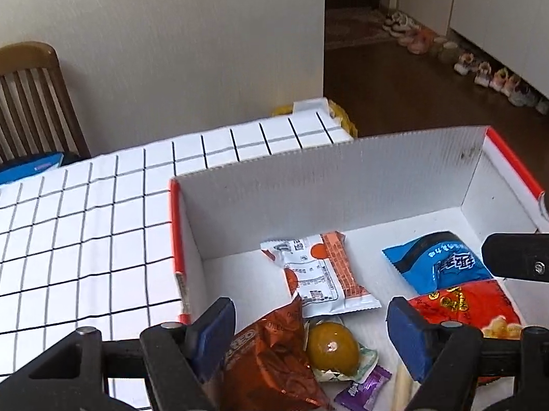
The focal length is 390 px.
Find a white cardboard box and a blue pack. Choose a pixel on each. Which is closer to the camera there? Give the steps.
White cardboard box: at (386, 191), depth: about 34.6 cm
Blue pack: at (435, 261), depth: about 30.2 cm
Compare the depths: 30.2 < 34.6
Closer to the camera: blue pack
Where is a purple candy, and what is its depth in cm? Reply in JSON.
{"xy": [360, 397], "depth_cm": 25.9}
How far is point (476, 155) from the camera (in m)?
0.339
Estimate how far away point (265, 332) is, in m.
0.244
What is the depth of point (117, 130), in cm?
109.6
